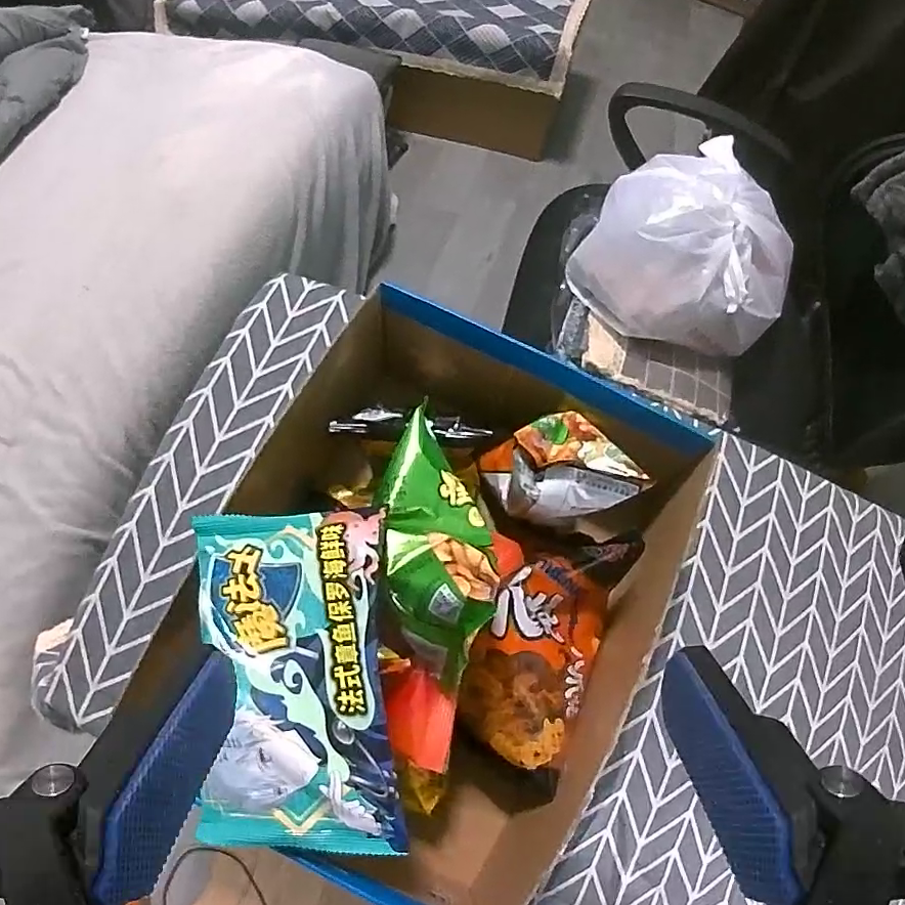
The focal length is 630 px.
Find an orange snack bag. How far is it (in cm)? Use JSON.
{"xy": [532, 642], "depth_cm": 32.5}
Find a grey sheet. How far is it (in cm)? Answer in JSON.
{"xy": [92, 304], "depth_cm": 76.4}
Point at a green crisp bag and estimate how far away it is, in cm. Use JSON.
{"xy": [440, 540], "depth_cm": 28.1}
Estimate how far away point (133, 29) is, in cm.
133.5
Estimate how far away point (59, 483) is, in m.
0.676
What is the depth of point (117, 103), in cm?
92.7
